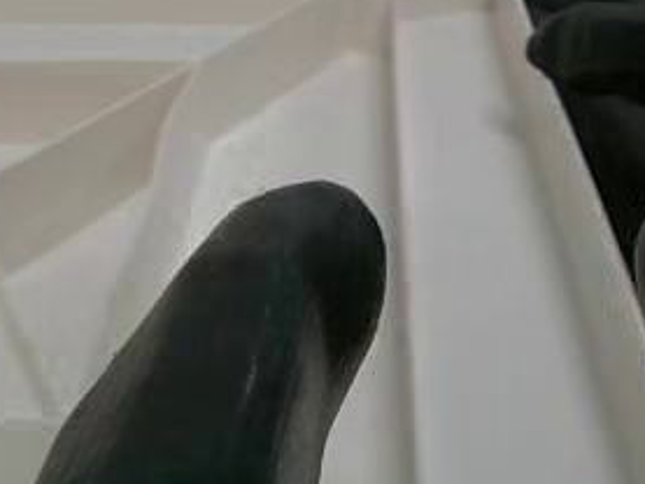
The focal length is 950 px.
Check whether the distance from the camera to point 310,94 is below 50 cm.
Yep.
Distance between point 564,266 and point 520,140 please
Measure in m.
0.064
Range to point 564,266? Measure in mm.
219
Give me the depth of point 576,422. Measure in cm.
17.2
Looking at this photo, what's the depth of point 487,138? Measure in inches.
10.7
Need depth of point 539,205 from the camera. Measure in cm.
24.5
